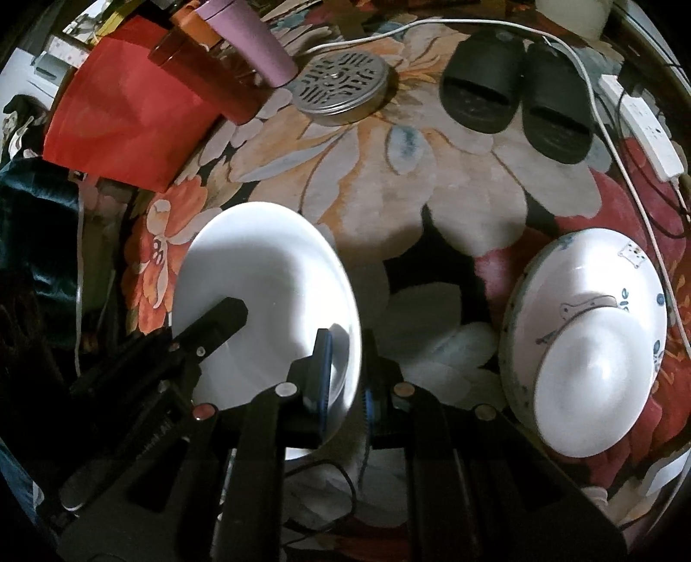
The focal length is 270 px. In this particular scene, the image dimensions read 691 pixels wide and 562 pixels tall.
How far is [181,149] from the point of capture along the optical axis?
39.7 centimetres

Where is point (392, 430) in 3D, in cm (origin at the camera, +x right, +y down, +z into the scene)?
(1.5, 4.5, 6.7)

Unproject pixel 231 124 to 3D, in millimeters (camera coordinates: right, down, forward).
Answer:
(-203, -280, 404)

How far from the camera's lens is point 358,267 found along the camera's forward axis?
0.277m

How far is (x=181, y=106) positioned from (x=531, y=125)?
0.508 metres

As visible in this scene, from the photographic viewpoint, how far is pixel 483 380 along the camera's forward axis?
213 mm

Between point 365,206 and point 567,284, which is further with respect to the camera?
point 365,206

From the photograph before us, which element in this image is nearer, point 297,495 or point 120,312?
point 297,495

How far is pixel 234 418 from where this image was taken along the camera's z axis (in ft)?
0.223

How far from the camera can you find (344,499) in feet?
0.777

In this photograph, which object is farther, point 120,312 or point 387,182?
point 120,312

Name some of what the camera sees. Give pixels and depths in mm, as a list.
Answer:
- round perforated metal lid (341, 82): 281 mm
- flowered rug (410, 182): 268 mm

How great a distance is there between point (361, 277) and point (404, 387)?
19.8 cm

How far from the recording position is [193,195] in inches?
16.02

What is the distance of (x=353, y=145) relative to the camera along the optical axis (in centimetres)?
30.0

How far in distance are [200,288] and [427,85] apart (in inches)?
13.94

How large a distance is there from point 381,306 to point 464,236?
0.357 ft

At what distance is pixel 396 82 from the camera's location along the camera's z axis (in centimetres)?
29.2
